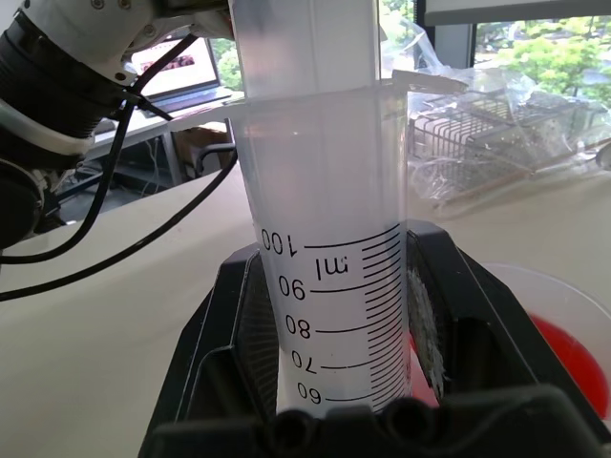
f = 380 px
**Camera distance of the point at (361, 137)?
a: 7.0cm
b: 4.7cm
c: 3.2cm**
a: 7.0cm

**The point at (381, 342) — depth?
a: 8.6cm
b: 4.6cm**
a: 8.6cm

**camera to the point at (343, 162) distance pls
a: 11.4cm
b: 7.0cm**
b: 7.0cm

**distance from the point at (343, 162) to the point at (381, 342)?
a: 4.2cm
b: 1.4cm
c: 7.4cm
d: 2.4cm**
a: 4.2cm

